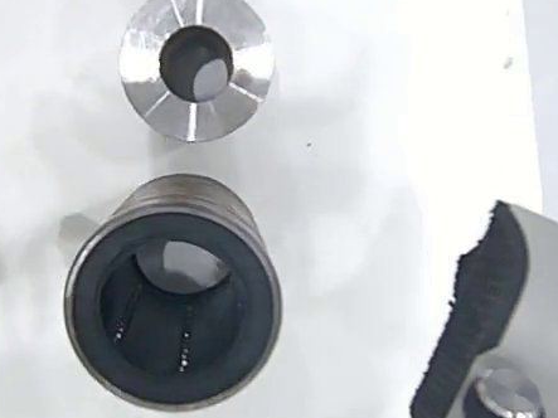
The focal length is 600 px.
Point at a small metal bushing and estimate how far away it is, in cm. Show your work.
Location: (193, 54)
Edges: (141, 8), (250, 117)
Span in pixels = sqrt((250 - 141)^2 + (117 - 8)^2) = 154 px
Actual span: about 3.7 cm
Depth = focal length * actual span / span in pixels = 600 * 3.7 / 154 = 14.4 cm
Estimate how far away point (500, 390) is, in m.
0.08
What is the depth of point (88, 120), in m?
0.20
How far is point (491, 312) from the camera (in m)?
0.09
